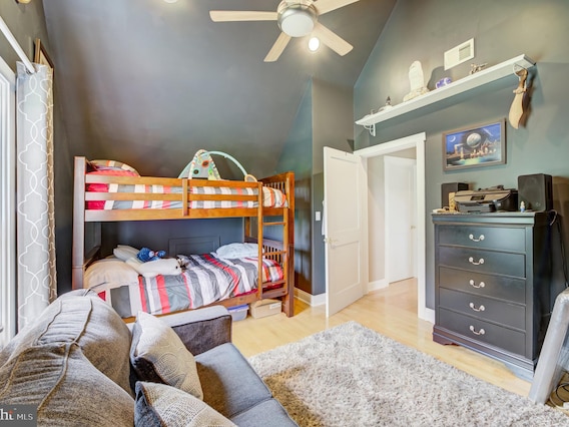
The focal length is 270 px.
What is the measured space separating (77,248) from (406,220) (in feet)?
14.9

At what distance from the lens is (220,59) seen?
295 cm

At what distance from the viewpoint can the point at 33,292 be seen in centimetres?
173

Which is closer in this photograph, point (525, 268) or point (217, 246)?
point (525, 268)

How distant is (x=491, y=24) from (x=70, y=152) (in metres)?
4.48

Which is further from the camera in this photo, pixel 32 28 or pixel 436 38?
pixel 436 38

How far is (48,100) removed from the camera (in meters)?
1.85

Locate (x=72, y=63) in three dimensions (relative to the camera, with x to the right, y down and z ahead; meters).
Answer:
(-1.96, -1.39, 2.53)

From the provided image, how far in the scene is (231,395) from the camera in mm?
1181

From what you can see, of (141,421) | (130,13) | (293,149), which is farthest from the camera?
(293,149)

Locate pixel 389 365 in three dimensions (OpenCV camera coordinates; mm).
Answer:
(819, 1184, 2090)

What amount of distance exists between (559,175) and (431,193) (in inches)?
40.0

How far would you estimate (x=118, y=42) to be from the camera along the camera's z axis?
2539mm

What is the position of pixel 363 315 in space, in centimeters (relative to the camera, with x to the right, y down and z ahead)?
(92, 119, 313)

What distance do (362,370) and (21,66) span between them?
10.0 feet

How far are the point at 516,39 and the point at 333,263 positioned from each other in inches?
105

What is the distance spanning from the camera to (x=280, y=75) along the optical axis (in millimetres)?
3310

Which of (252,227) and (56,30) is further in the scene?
(252,227)

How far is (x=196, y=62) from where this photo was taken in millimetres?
2885

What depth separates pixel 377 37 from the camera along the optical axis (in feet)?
11.4

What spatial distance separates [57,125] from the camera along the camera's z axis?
261 centimetres

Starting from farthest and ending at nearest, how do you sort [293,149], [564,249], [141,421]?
[293,149] → [564,249] → [141,421]

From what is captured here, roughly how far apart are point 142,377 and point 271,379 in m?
1.19
